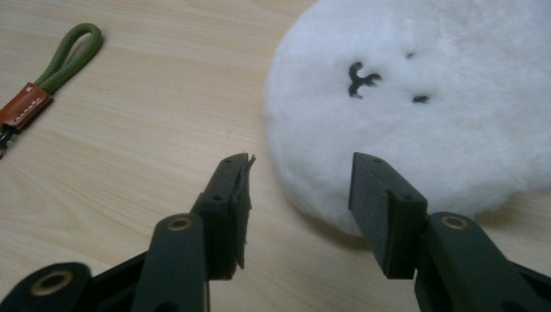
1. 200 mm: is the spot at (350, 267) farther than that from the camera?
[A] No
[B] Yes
A
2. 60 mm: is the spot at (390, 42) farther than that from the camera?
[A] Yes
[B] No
A
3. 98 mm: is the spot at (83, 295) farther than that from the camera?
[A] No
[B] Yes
A
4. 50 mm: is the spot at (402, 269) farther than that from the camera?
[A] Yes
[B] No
A
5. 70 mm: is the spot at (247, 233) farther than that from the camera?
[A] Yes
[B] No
A
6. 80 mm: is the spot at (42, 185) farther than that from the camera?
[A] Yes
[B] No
A
